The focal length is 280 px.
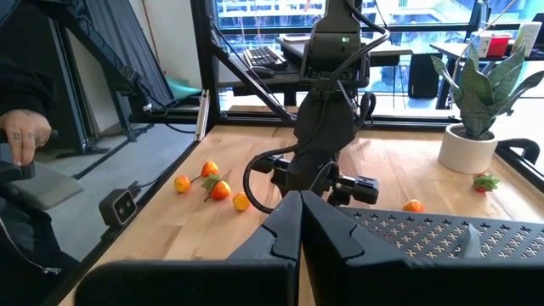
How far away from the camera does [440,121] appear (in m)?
0.765

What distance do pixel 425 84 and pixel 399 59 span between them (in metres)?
2.583

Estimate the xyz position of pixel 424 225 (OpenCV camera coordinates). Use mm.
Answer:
(136, 68, 252)

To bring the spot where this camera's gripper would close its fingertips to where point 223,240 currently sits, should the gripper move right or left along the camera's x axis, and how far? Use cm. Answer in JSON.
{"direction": "left", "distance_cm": 9.3}

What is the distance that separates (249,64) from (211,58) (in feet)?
1.394

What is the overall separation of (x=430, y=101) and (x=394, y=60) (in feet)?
8.667

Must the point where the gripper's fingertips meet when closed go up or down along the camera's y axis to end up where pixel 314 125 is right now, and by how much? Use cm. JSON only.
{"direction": "up", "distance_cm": 4.7}

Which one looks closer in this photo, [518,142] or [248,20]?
[518,142]

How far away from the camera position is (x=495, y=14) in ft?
9.510

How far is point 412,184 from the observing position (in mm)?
538

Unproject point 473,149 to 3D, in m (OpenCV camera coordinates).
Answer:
(0.388, -0.006, 0.536)

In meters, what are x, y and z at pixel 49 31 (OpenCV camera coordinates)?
(-1.774, -0.943, 2.109)

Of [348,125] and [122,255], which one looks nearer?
[348,125]

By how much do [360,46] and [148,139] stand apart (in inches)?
105.71

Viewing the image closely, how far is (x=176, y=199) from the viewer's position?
51.2 centimetres

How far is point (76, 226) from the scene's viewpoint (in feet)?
5.181

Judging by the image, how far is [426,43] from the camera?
3292mm

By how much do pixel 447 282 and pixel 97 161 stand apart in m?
2.716

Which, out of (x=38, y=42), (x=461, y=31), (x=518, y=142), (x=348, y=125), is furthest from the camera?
(x=461, y=31)

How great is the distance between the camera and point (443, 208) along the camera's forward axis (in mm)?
471

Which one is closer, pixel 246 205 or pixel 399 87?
pixel 246 205

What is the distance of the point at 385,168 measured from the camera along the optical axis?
588 mm

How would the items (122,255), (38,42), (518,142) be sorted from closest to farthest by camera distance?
(122,255) < (518,142) < (38,42)

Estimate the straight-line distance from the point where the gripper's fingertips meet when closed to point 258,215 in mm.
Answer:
375

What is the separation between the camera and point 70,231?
1545 mm

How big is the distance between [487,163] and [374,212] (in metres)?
0.444

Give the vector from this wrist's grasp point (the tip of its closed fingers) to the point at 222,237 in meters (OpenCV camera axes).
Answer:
(-0.096, 0.114, 0.317)
